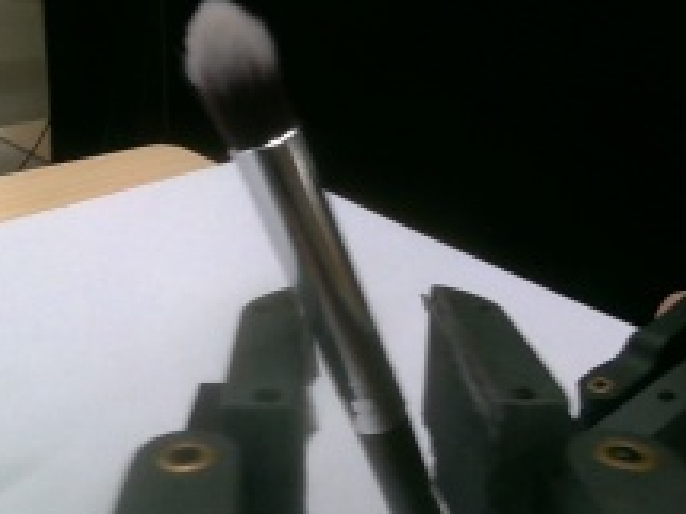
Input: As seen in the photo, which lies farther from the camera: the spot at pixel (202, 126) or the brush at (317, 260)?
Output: the spot at pixel (202, 126)
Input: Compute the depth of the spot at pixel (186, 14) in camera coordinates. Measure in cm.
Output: 135.0 cm
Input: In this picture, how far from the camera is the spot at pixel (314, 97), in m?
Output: 1.215 m
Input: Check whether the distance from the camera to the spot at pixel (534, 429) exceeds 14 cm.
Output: no
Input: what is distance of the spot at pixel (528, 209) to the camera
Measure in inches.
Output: 40.7 in
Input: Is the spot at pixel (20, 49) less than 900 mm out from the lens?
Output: no
